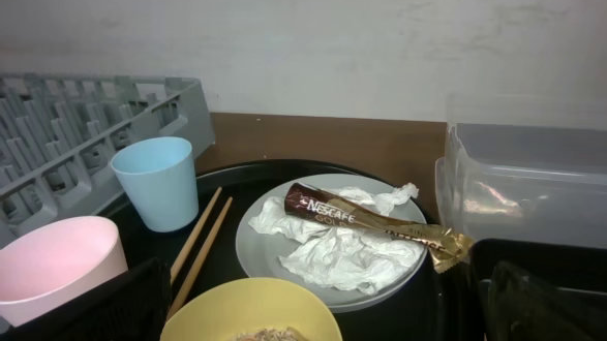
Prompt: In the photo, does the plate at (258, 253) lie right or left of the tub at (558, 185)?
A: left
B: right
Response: A

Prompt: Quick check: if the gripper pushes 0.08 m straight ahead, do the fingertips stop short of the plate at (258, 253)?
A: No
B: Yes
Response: B

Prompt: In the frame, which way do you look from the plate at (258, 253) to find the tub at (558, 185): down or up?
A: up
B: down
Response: A

